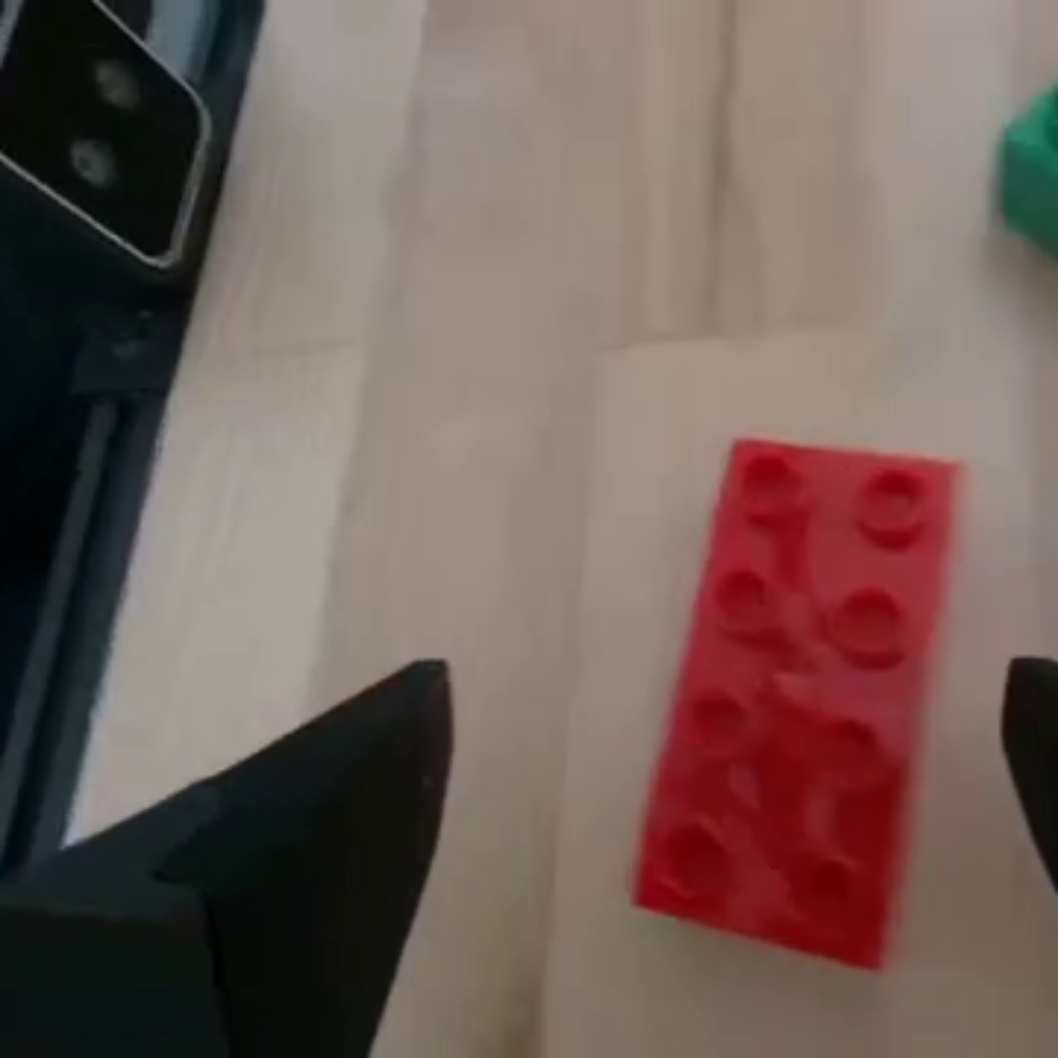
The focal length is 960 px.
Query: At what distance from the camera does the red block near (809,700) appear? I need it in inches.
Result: I'd estimate 4.5 inches.
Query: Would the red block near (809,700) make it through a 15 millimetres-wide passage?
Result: No.
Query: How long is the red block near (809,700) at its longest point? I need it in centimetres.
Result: It measures roughly 5.9 centimetres.
